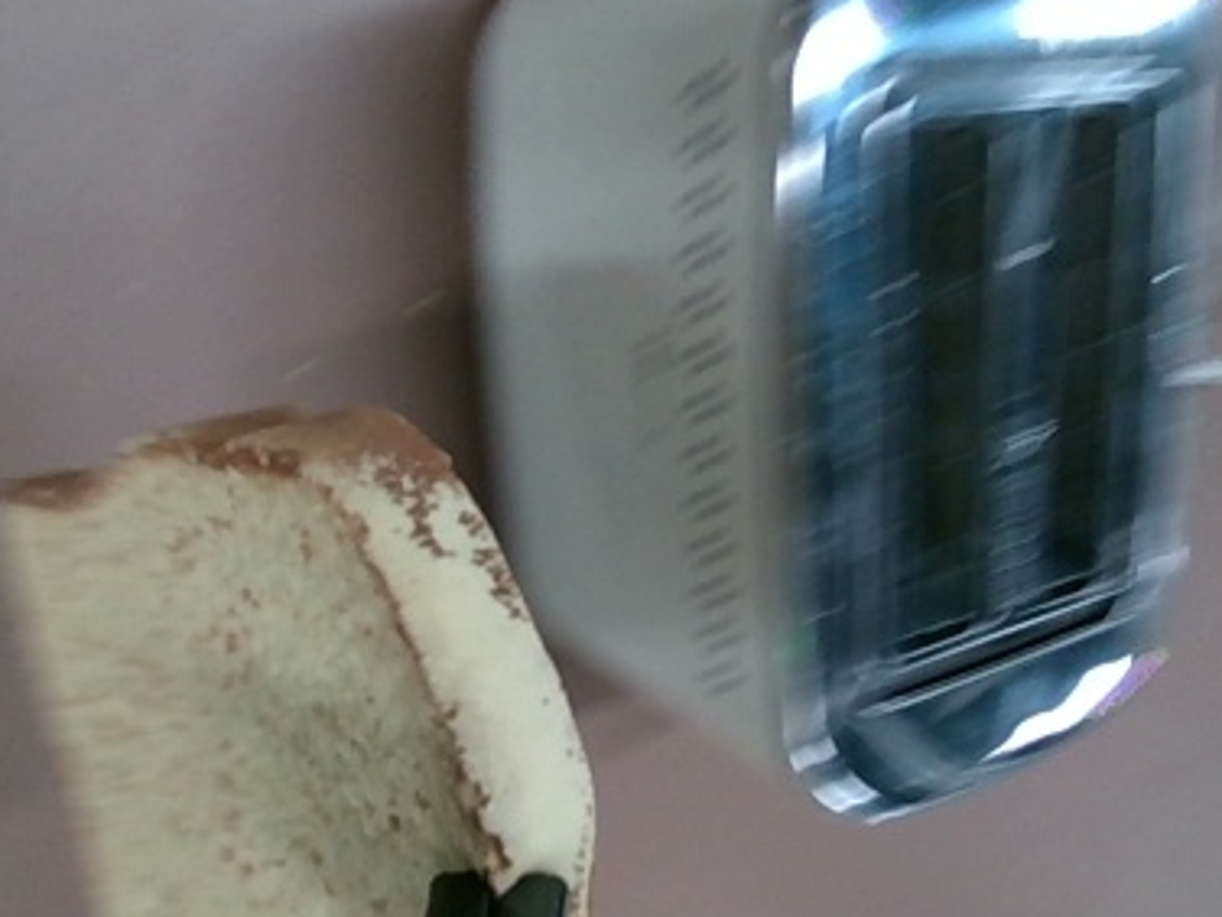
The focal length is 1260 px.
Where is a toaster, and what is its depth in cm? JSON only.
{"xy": [843, 177], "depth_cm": 28.9}
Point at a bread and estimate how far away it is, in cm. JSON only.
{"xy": [300, 691], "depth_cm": 16.9}
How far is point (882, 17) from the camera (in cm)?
28.3
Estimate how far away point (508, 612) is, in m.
0.165
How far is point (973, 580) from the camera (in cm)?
34.5
